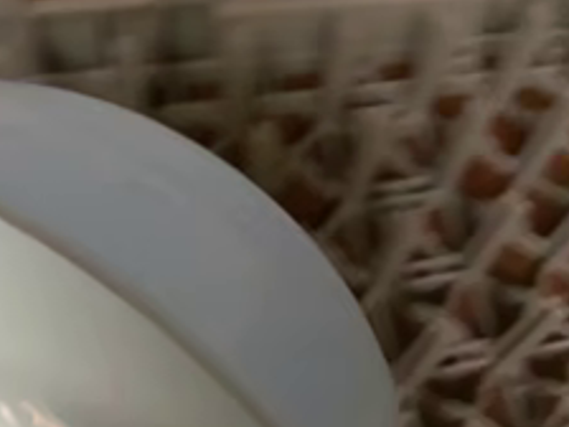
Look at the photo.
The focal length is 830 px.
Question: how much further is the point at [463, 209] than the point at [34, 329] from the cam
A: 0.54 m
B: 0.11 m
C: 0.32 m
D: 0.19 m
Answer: C

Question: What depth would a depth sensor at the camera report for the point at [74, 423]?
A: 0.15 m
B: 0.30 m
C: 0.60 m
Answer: A

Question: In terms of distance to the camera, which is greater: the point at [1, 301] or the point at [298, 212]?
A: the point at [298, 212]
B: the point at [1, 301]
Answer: A

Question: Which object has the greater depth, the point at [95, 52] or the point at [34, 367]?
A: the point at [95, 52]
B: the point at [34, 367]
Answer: A

